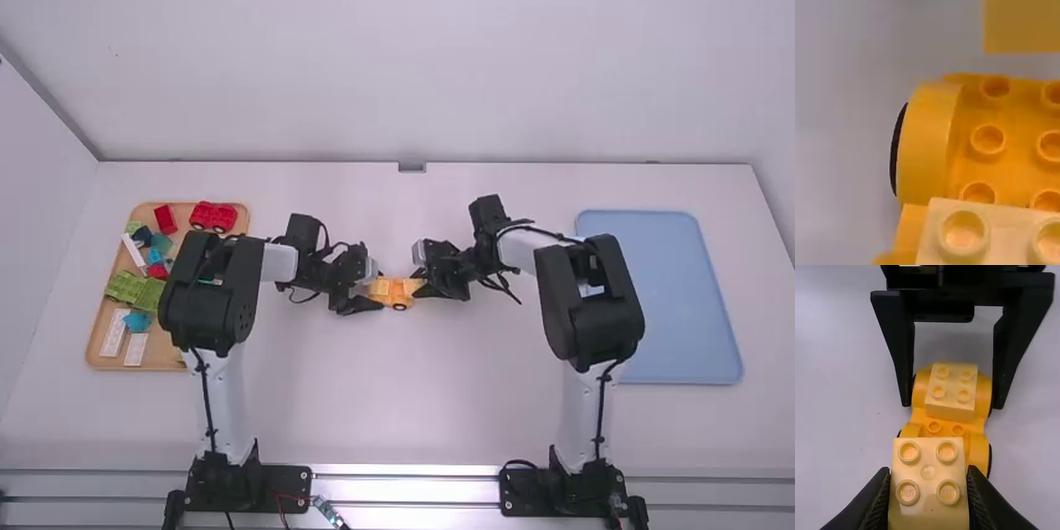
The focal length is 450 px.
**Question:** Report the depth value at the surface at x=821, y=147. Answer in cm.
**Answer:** 14.1 centimeters

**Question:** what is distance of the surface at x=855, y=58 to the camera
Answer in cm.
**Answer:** 16.1 centimeters

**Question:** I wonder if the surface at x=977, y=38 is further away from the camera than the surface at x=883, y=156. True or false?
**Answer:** true

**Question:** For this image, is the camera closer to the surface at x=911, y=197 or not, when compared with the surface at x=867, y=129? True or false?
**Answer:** true

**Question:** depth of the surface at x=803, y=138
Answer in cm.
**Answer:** 14.3 centimeters

